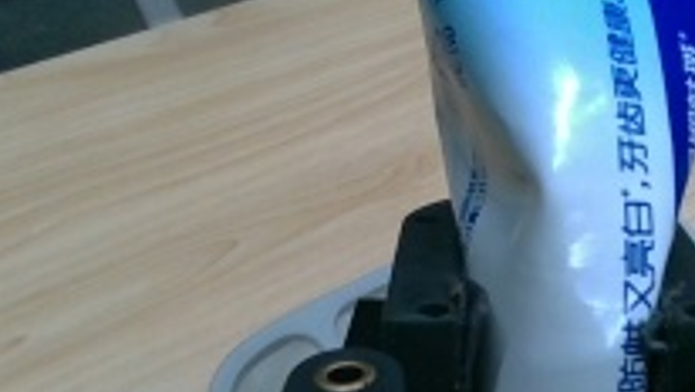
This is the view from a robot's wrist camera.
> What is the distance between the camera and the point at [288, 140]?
About 40.6 centimetres.
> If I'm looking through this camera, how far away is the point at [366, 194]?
About 37.9 centimetres.
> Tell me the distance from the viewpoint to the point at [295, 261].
About 35.4 centimetres.
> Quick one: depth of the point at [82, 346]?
About 33.2 centimetres.
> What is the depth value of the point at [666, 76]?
About 7.7 centimetres.
